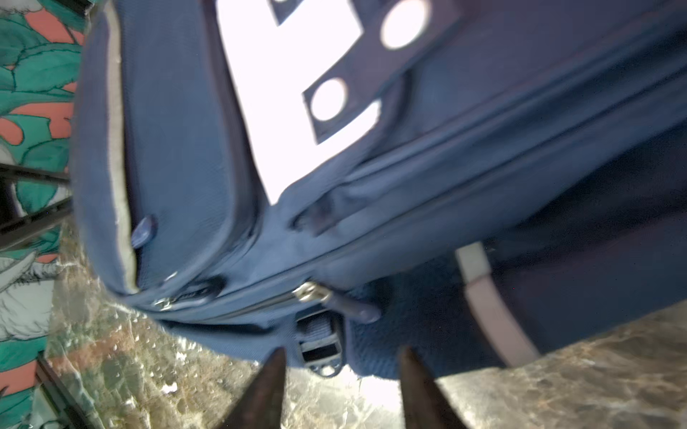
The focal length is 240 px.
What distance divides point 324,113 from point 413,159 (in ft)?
0.142

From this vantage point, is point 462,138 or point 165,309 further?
point 165,309

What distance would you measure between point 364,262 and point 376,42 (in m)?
0.086

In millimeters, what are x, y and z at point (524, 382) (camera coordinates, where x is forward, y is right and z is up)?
(130, 100, -82)

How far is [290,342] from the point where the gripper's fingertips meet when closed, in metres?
0.056

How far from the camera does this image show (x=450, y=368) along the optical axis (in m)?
0.115

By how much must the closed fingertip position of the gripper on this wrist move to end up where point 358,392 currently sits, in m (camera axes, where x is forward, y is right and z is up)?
(0.080, 0.015, -0.065)

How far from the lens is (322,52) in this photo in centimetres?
10.6

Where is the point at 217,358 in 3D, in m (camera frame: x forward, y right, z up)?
(0.250, -0.128, -0.133)

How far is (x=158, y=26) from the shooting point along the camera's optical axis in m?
0.164

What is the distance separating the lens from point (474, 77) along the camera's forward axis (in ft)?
0.259

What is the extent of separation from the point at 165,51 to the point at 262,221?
134mm

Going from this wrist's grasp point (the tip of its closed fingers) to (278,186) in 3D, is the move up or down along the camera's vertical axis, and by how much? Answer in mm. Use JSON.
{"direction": "up", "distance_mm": 67}

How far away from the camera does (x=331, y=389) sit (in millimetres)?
185

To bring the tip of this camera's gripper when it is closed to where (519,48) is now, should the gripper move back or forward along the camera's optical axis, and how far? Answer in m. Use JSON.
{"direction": "back", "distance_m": 0.021}

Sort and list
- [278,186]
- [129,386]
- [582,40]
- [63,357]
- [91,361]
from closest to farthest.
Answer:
1. [582,40]
2. [278,186]
3. [129,386]
4. [91,361]
5. [63,357]

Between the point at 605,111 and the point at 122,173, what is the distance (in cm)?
25.5

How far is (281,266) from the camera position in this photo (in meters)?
0.126

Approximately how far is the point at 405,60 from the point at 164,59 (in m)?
0.164

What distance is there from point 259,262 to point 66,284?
2.043ft

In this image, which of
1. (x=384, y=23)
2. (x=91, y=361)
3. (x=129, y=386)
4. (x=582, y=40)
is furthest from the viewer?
(x=91, y=361)

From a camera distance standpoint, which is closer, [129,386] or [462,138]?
[462,138]

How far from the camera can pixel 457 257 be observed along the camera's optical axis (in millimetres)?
120

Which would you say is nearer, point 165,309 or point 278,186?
point 278,186

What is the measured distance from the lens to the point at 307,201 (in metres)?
0.110

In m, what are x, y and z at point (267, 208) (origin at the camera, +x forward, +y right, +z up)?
(0.123, -0.037, 0.006)

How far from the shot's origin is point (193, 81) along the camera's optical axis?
5.53 inches
